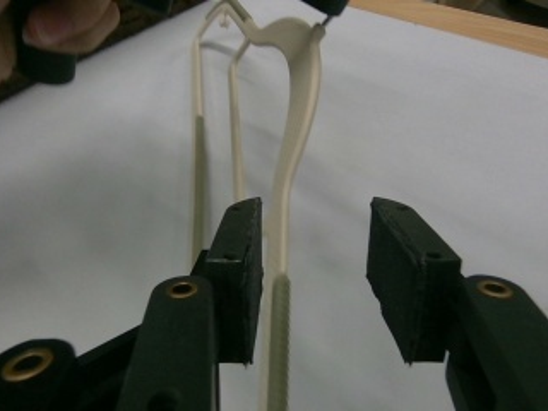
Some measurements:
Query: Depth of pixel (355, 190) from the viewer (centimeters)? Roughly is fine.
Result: It's about 23 centimeters away.
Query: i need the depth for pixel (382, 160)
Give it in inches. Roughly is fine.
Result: I'd say 10 inches.
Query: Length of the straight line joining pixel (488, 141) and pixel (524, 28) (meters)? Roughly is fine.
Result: Somewhere around 0.21 meters.
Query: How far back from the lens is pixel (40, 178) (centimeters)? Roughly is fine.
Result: Estimated at 27 centimeters.
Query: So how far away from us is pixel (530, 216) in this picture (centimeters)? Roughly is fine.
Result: The camera is 21 centimeters from pixel (530, 216).
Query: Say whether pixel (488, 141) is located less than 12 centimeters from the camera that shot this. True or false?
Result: false
